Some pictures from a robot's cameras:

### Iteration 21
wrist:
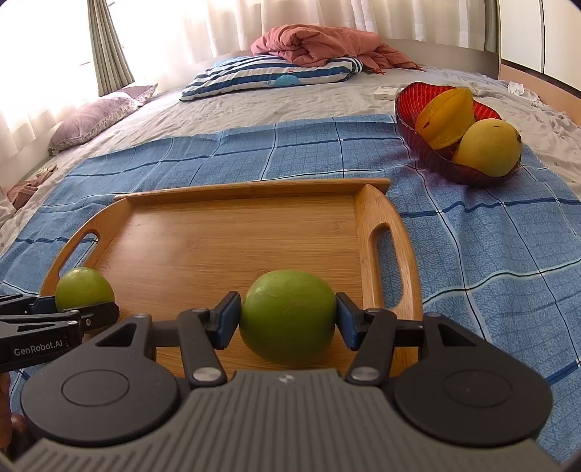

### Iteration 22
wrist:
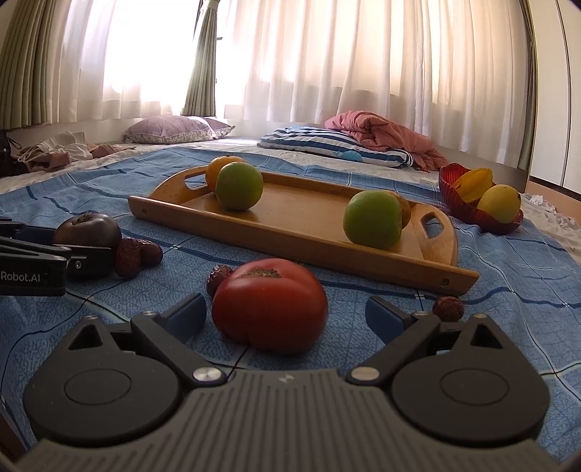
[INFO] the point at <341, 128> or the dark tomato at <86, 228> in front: the dark tomato at <86, 228>
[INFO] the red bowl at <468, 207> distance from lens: 417 millimeters
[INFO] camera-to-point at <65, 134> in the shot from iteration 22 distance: 689 millimeters
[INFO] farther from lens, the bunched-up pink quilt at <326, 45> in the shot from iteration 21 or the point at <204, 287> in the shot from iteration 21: the bunched-up pink quilt at <326, 45> in the shot from iteration 21
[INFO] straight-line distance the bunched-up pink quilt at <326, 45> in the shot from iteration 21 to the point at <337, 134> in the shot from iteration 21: 620 millimeters
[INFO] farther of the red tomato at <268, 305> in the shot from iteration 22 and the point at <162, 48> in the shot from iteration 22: the point at <162, 48> in the shot from iteration 22
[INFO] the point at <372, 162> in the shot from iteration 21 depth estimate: 354 millimeters
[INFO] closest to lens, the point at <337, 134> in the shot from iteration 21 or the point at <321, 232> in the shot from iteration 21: the point at <321, 232> in the shot from iteration 21
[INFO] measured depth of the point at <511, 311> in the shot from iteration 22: 157 millimeters
